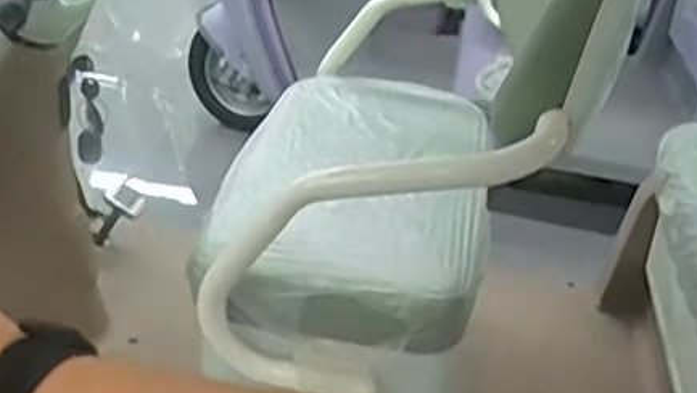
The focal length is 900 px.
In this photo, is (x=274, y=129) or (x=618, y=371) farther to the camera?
(x=618, y=371)

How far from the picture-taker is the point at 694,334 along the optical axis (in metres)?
1.087

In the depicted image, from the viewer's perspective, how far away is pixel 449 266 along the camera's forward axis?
1.057 m

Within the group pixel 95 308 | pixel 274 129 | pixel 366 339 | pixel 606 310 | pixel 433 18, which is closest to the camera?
pixel 366 339

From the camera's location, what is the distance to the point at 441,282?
104.8cm

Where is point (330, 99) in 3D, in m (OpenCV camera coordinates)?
(-0.027, -0.152, 1.394)

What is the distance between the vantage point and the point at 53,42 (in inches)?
46.87

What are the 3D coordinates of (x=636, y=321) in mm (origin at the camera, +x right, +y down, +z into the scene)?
(515, 223, 1604)

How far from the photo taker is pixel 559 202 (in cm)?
215.2

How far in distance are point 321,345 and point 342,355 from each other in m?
0.026

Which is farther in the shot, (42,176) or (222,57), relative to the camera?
(222,57)

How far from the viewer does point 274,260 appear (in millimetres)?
1018

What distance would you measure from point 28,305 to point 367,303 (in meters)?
0.630

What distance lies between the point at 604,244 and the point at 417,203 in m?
1.306

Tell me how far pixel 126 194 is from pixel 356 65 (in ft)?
3.265

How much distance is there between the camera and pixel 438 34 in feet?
7.958

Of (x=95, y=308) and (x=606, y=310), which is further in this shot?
(x=606, y=310)

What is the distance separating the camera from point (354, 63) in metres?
2.509

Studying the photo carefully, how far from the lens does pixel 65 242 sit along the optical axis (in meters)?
1.386

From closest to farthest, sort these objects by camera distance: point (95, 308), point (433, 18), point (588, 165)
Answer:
point (95, 308) < point (588, 165) < point (433, 18)

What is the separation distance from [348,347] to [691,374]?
0.437 metres

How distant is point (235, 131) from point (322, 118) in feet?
4.738

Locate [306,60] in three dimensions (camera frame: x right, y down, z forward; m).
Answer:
(-0.102, -0.333, 2.190)
